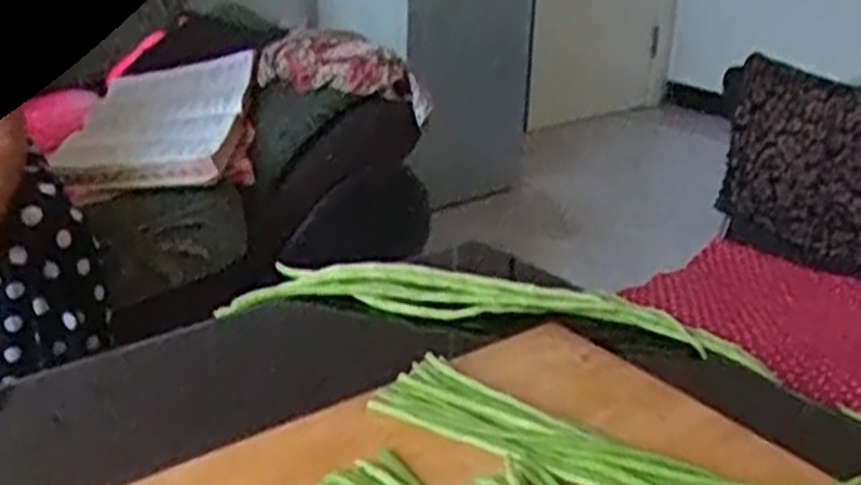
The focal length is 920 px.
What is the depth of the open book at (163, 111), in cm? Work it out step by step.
Edges: (48, 156), (241, 114)
True size ≈ 29.1 cm
Apparent size = √((241 - 48)² + (156 - 114)²) = 198 px
Depth = focal length × true size / apparent size = 920 × 29.1 / 198 = 135.2 cm
